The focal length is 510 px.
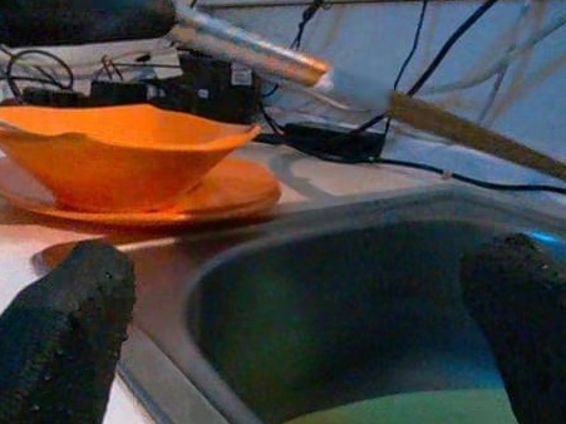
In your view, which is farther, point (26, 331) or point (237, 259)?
point (237, 259)

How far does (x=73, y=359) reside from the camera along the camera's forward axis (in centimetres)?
6.8

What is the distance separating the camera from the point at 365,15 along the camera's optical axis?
0.665 m

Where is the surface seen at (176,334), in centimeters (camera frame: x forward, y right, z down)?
(22.5, -4.8, 5.5)

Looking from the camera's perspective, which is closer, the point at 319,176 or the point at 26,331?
the point at 26,331

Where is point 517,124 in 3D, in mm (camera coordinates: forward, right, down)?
(536, 250, -93)

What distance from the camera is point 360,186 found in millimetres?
526

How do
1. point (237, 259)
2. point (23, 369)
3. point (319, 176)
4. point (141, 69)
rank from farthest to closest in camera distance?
1. point (141, 69)
2. point (319, 176)
3. point (237, 259)
4. point (23, 369)

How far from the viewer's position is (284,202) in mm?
438

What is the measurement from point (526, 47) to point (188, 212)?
38.7cm

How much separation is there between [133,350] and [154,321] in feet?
0.092

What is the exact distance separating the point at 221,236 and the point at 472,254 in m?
0.260

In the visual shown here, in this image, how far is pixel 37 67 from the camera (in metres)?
0.815

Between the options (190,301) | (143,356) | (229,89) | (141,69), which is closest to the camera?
(143,356)

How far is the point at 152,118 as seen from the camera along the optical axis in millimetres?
454

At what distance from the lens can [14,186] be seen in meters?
0.355

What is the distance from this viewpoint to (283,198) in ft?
1.481

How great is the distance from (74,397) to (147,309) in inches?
7.07

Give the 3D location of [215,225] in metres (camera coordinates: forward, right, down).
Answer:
(0.359, -0.048, 0.009)

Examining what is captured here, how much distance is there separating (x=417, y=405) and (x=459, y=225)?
0.164m

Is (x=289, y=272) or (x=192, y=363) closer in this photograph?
(x=192, y=363)

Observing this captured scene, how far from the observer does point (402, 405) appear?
399 millimetres
